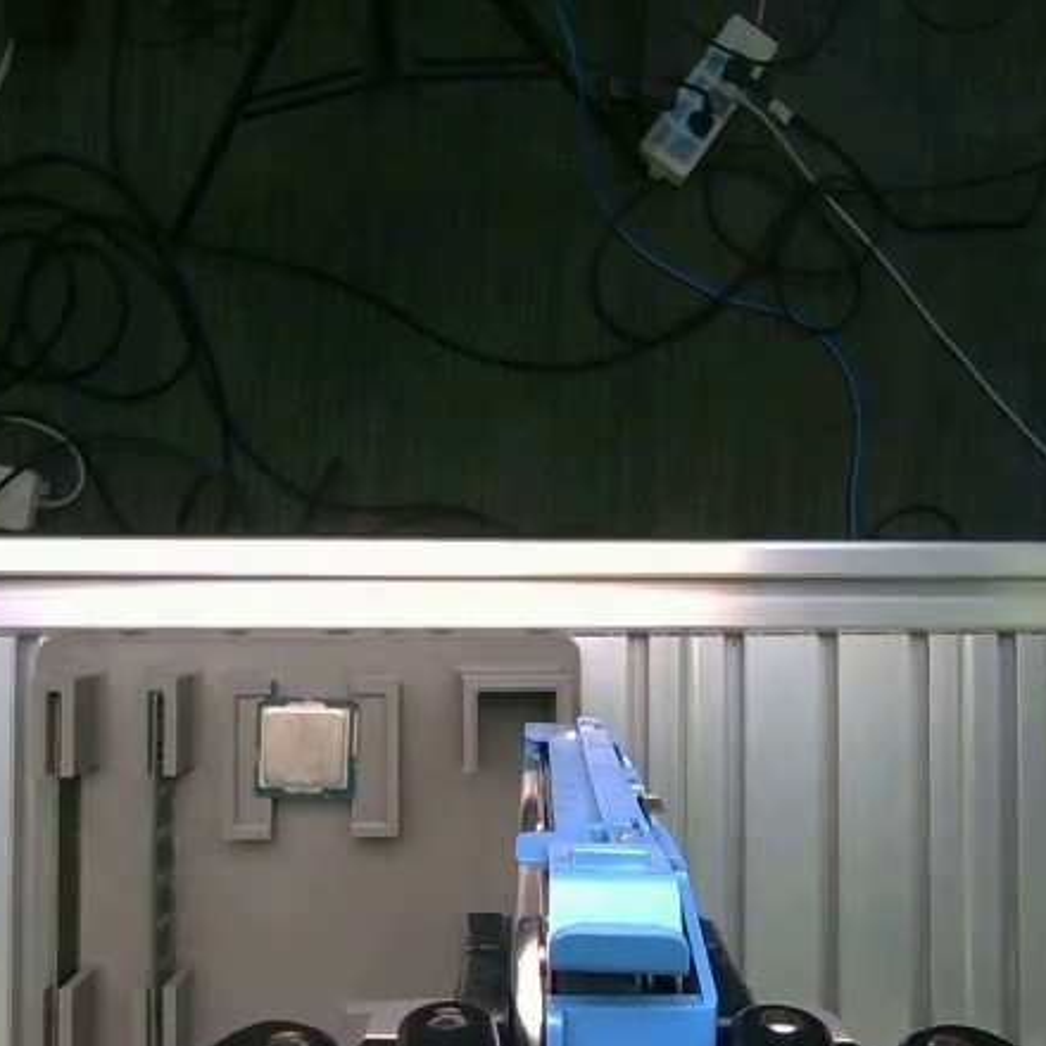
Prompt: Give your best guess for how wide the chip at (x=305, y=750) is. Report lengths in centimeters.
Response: Approximately 3.6 centimeters.

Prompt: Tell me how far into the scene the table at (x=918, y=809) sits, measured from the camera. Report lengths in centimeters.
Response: Approximately 39.0 centimeters.

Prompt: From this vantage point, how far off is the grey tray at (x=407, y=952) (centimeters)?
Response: Approximately 36.0 centimeters.

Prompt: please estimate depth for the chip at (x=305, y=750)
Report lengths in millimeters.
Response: Approximately 349 millimeters.

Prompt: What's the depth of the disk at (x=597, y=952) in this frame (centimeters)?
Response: Approximately 11.6 centimeters.

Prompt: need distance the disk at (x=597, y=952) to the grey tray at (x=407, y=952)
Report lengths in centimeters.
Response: Approximately 26.8 centimeters.

